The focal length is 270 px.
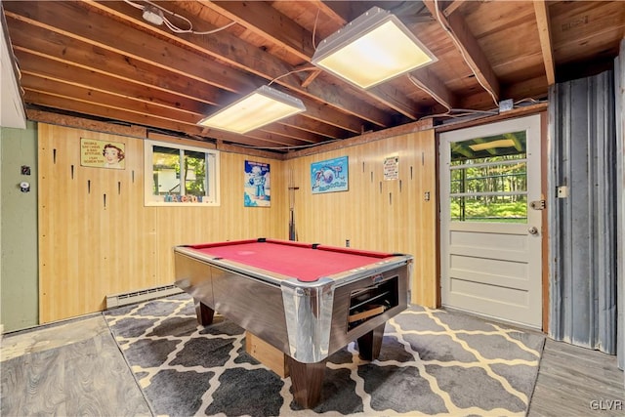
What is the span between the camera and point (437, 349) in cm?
238

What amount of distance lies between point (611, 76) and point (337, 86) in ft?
7.55

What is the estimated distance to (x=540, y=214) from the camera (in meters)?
2.70

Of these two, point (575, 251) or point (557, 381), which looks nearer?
point (557, 381)

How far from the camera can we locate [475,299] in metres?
3.13

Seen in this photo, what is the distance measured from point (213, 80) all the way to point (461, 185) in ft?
9.48

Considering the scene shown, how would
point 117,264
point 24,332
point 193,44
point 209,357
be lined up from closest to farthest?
point 193,44, point 209,357, point 24,332, point 117,264

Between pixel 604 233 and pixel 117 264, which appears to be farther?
pixel 117 264

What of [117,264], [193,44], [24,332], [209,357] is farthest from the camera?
[117,264]

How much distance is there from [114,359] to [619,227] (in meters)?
4.16

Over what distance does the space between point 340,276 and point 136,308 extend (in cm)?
310

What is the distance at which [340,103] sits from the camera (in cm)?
295

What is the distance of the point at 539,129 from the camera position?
2.70 m

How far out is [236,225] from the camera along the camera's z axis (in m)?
4.68

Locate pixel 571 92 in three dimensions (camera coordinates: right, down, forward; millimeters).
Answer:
(2301, -1032, 2434)

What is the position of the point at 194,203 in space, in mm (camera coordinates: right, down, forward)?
(-1791, -74, 4172)

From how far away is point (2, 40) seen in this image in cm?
161

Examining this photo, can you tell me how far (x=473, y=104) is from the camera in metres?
3.17

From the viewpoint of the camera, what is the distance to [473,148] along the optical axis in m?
3.16

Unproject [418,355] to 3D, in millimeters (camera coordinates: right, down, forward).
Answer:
(876, 1220, 2268)

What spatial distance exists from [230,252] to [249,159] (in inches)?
98.4

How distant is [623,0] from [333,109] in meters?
2.48
